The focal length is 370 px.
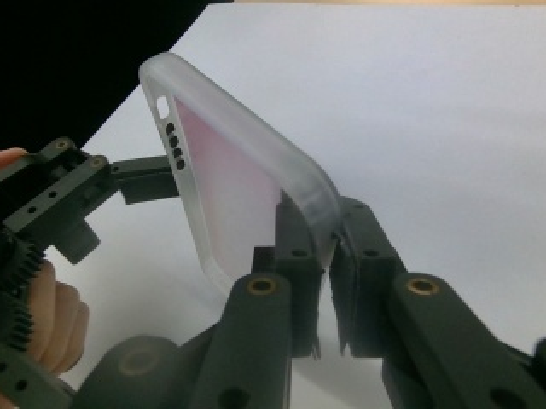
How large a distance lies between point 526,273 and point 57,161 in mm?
249

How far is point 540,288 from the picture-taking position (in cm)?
18.3

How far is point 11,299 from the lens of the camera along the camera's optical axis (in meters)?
0.146

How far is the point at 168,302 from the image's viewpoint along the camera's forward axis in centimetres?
28.3

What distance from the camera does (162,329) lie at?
273 millimetres

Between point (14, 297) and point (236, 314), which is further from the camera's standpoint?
point (14, 297)

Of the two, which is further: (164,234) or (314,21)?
(314,21)

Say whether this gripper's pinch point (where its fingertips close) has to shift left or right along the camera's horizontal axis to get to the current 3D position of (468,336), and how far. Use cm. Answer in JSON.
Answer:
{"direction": "right", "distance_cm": 1.7}

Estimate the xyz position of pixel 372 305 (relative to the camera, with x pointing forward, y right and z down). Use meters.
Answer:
(0.077, 0.021, 0.021)

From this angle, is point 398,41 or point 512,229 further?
point 398,41

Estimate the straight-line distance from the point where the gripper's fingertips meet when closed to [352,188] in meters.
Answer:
0.158

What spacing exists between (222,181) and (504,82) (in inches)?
8.52

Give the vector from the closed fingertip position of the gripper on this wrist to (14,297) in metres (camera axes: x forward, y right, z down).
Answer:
(0.041, -0.117, 0.031)

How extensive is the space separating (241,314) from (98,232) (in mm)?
346

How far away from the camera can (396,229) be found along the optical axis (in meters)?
0.233

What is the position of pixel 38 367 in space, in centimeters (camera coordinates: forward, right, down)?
(13.0, -8.1, 5.6)

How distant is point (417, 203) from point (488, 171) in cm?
4.7

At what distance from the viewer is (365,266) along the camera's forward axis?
0.075 m

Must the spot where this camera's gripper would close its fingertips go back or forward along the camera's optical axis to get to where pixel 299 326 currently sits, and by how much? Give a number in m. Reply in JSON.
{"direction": "back", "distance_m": 0.035}

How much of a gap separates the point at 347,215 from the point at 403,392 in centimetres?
4.2

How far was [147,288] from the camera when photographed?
0.300 m

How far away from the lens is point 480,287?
19.5 cm

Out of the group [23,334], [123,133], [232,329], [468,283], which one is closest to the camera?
[232,329]

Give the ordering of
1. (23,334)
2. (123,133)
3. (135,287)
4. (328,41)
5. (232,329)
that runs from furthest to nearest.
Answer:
(123,133) > (328,41) > (135,287) > (23,334) > (232,329)

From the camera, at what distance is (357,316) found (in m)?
0.078

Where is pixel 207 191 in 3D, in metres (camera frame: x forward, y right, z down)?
(0.188, -0.033, -0.006)

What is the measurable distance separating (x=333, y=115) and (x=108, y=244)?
236 mm
